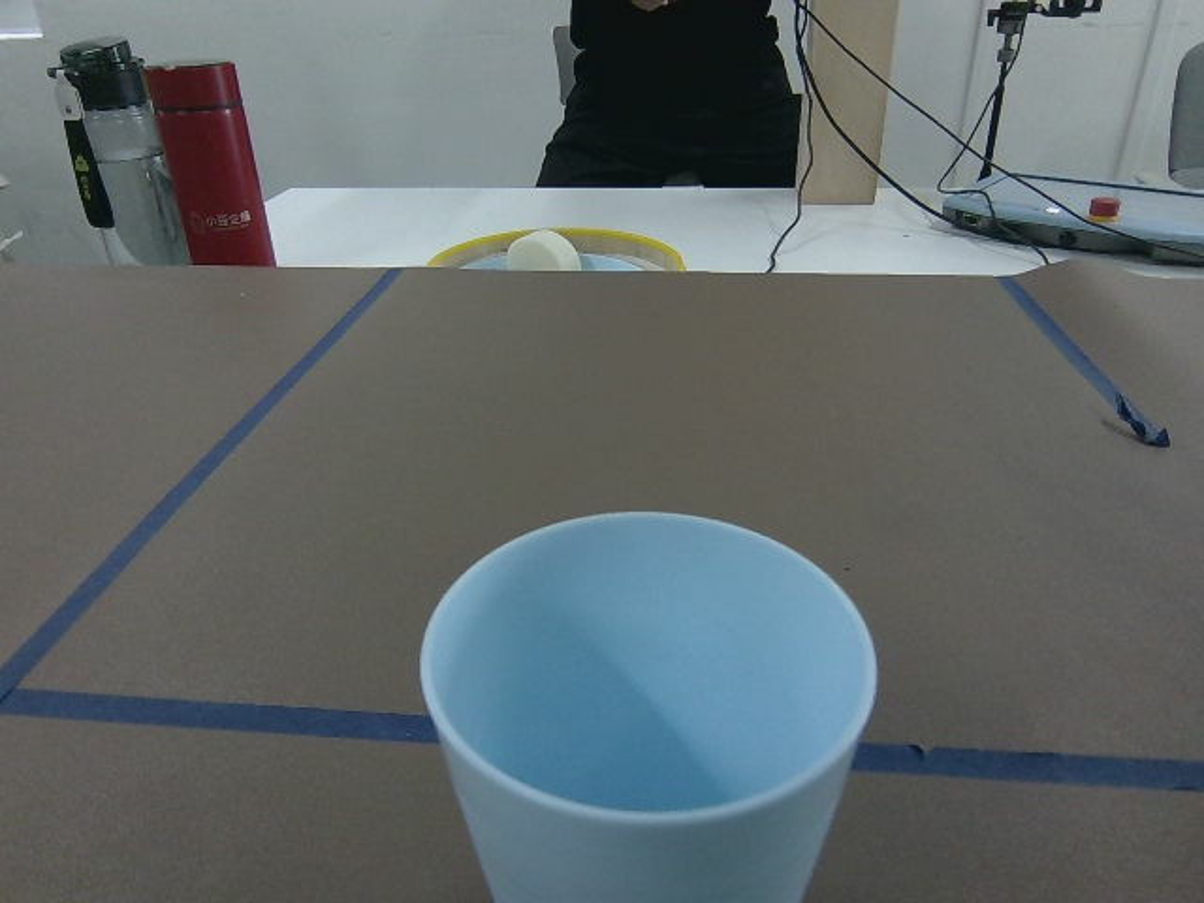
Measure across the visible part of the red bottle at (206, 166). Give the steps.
Physical size ≈ 6.0 cm
Endpoints: (171, 174), (252, 156)
Size in pixels = sqrt((252 - 171)^2 + (174 - 156)^2) = 83 px
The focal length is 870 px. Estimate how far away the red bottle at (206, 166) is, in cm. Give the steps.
Distance = focal length * physical size / size in pixels = 870 * 6.0 / 83 = 62.9 cm
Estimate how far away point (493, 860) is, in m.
0.139
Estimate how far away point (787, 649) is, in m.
0.172
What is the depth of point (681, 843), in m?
0.119
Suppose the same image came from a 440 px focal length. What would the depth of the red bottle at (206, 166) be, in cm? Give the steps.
Distance = focal length * physical size / size in pixels = 440 * 6.0 / 83 = 31.8 cm
